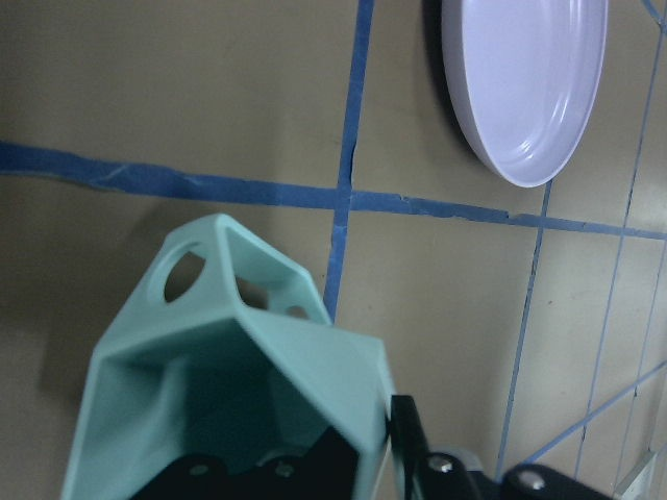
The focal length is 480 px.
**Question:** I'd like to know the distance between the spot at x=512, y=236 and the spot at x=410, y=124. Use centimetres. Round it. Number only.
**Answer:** 16

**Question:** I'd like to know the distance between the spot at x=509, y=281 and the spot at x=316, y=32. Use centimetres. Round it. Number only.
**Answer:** 26

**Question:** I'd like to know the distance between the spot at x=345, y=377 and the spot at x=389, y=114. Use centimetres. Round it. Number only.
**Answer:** 14

